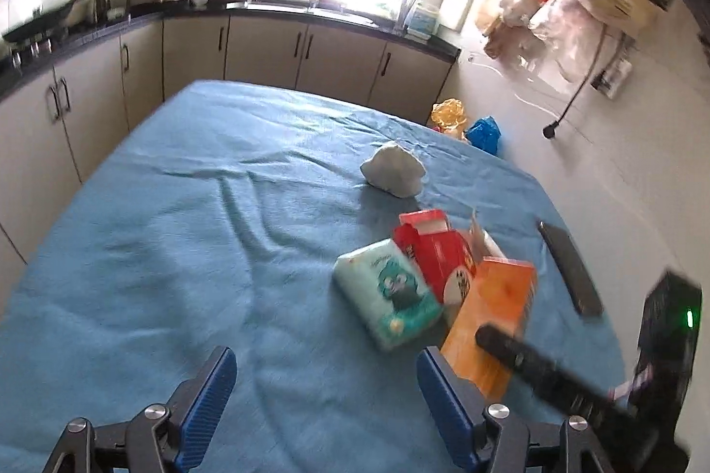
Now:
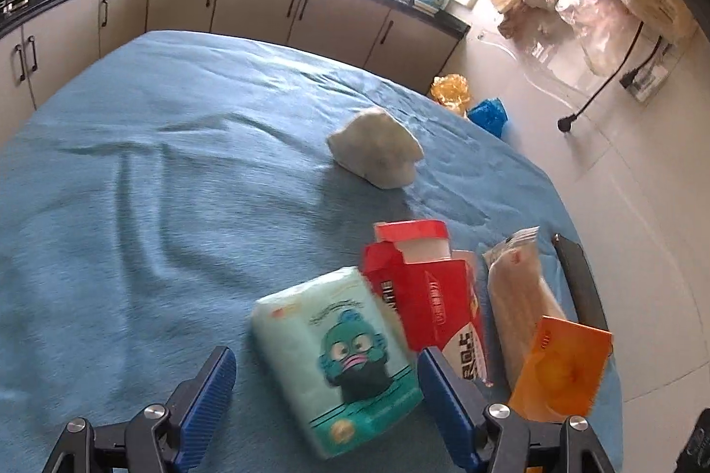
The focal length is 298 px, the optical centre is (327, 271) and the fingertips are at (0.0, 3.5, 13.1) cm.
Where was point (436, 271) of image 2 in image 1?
[438, 238]
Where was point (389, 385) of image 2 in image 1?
[420, 300]
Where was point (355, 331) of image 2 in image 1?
[396, 271]
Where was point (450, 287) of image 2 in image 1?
[447, 246]
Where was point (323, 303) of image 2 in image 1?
[376, 256]
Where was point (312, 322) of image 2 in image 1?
[371, 266]
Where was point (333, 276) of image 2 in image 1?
[379, 244]
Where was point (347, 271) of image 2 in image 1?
[387, 241]
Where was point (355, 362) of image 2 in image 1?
[399, 287]
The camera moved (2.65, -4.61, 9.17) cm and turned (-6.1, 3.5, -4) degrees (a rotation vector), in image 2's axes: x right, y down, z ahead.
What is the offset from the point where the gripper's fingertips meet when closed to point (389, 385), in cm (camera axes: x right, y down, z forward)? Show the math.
In image 1: (420, 300)
Lens distortion: small
Without the rotation = (420, 300) rotated by (6.1, -3.5, 4) degrees = (399, 274)
Disparity in y = 274 - 385 = -111 px
Pixels from centre = 274 - 271 = 3 px
Depth = (focal length * move down - pixels from centre * move ahead) / disparity = (298 * (-4.61) - 3 * 9.17) / (-111) = (-1373.78 - 27.51) / (-111) = -1401.29 / (-111) = 12.6 cm
Right of the camera ~ 2.8 cm
Down from the camera ~ 5.1 cm
Offset = (right, down, depth) - fingertips = (2.8, 5.1, 12.6) - (0.0, 3.5, 13.1) = (2.8, 1.6, -0.5) cm
Between the fingers? maybe
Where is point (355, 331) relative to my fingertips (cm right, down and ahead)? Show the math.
In image 1: (396, 271)
Lens distortion: small
Without the rotation = (396, 271) rotated by (6.1, -3.5, 4) degrees = (378, 244)
Disparity in y = 244 - 331 = -87 px
Pixels from centre = 244 - 271 = -27 px
Depth = (focal length * move down - pixels from centre * move ahead) / disparity = (298 * (-4.61) - (-27) * 9.17) / (-87) = (-1373.78 - (-247.59)) / (-87) = -1126.19 / (-87) = 12.9 cm
Right of the camera = (x - centre x) * depth / focal length = (355 - 327) * 12.9 / 298 = 1.2 cm
Down from the camera = (y - centre y) * depth / focal length = (331 - 271) * 12.9 / 298 = 2.6 cm
Offset = (right, down, depth) - fingertips = (1.2, 2.6, 12.9) - (0.0, 3.5, 13.1) = (1.2, -0.9, -0.2) cm
Between the fingers? yes
